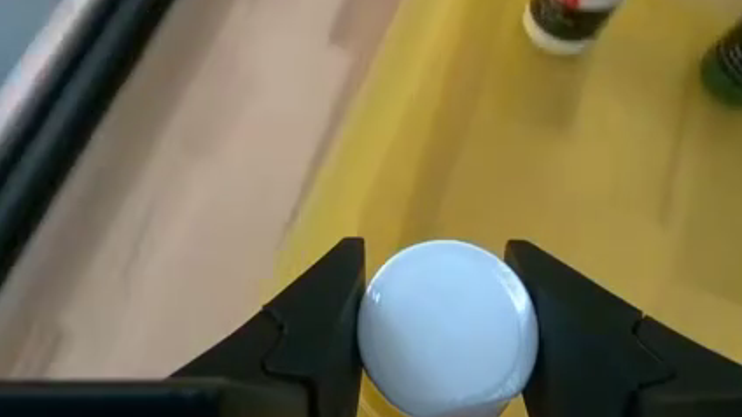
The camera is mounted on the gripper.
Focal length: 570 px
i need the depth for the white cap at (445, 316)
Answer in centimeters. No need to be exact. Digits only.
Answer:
8
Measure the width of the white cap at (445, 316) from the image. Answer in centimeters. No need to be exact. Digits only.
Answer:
3
